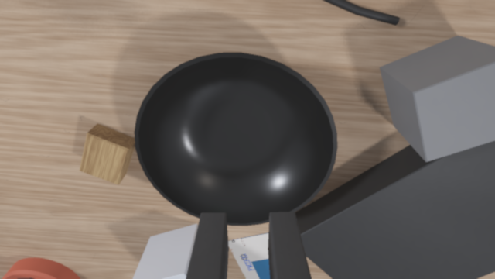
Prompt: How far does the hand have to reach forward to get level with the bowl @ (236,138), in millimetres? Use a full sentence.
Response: The gripper's remaining advance to be level with the bowl @ (236,138) is 130 millimetres.

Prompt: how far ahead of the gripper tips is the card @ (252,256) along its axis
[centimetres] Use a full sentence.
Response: Moving straight along its axis, the tool tip reaches the level of the card @ (252,256) after 13 centimetres.

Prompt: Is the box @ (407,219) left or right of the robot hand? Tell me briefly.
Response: The box @ (407,219) is positioned to the gripper's right.

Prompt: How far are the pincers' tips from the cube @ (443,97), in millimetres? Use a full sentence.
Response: From the fingertips, the distance to the cube @ (443,97) comes to 142 millimetres.

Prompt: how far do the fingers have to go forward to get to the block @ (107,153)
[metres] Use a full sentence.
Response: Measured along the approach axis, the fingertips are short of the block @ (107,153) by 0.12 metres.

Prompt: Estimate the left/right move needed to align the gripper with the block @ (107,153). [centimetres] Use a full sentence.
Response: To be in line with the block @ (107,153), the fingertips should slide 12 centimetres to the left.

